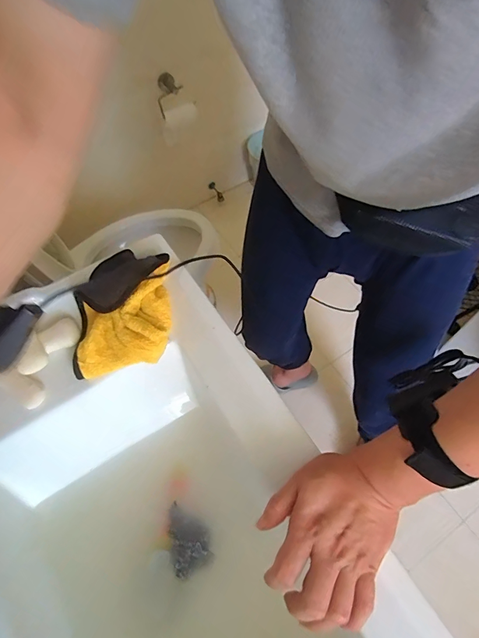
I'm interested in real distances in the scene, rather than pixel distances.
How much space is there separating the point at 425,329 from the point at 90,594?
0.59 meters

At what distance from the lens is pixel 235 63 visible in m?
1.62

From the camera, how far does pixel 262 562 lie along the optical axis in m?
0.45

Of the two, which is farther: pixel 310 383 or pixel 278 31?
pixel 310 383

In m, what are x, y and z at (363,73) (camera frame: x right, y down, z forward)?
(0.074, -0.147, 0.222)

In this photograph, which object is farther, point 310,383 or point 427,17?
point 310,383

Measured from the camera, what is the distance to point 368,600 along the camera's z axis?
321mm

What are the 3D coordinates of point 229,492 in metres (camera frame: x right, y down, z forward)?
(-0.014, 0.238, 0.506)

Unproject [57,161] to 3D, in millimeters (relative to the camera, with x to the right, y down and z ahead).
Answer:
(-147, -127, 298)

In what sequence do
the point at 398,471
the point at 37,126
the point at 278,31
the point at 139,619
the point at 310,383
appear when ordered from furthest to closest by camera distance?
the point at 310,383
the point at 139,619
the point at 398,471
the point at 37,126
the point at 278,31

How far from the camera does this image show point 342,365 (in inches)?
53.08

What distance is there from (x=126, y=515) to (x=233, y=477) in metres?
0.15

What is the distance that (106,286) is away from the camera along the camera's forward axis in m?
0.49

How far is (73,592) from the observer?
1.376 feet

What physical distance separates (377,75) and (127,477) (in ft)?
1.67

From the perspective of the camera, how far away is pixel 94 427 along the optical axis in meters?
0.55

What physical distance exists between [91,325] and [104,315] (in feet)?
0.08

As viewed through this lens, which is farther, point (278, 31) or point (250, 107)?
point (250, 107)

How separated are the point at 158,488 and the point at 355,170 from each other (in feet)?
1.48

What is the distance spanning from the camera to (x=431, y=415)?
31.6 cm

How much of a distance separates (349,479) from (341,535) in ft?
0.15

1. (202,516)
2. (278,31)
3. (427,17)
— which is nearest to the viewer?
(427,17)

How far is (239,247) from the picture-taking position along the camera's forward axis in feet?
5.68
